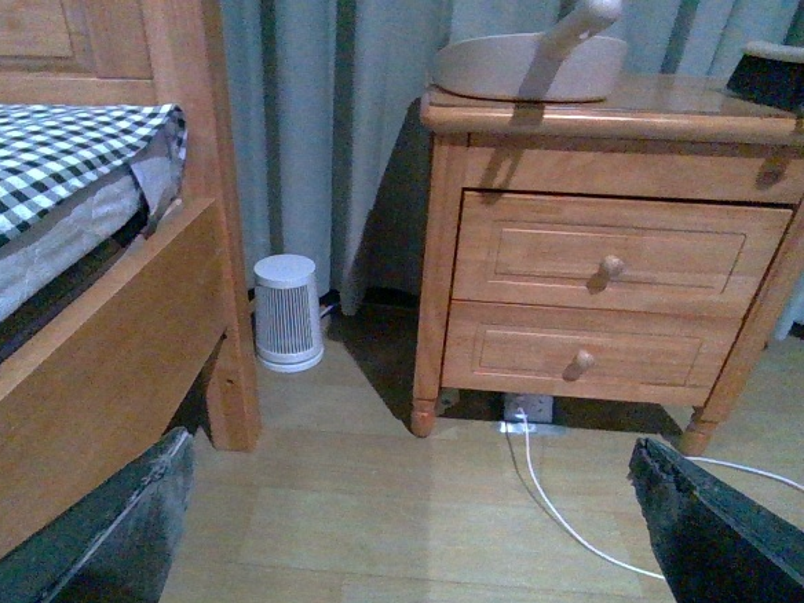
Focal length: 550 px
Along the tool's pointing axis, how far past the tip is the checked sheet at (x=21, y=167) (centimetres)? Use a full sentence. The forward offset of the checked sheet at (x=21, y=167) from the gripper's fingertips along the tool axis is 28.6 centimetres.
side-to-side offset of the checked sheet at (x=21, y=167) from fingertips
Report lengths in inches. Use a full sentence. Seen from the wrist camera, the checked sheet at (x=21, y=167) is offset from the fingertips by 9.1 inches to the left.
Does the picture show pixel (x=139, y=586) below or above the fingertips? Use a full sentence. In the picture, pixel (x=139, y=586) is below the fingertips.
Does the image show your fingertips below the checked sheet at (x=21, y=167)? Yes.
